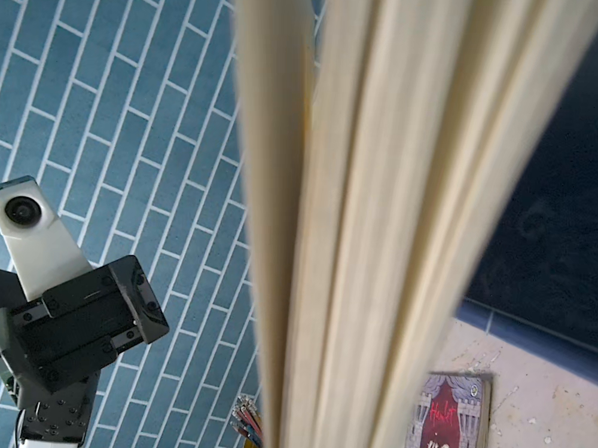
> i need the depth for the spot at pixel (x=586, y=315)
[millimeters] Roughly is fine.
121
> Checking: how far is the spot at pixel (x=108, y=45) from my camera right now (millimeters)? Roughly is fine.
672
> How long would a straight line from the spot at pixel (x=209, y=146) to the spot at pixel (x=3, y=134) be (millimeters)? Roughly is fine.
307
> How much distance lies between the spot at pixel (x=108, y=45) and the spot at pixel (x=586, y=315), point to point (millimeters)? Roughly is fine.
729
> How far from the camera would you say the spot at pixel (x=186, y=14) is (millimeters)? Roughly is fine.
704
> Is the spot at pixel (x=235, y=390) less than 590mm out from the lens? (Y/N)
N
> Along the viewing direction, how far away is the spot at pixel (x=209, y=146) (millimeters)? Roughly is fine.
740
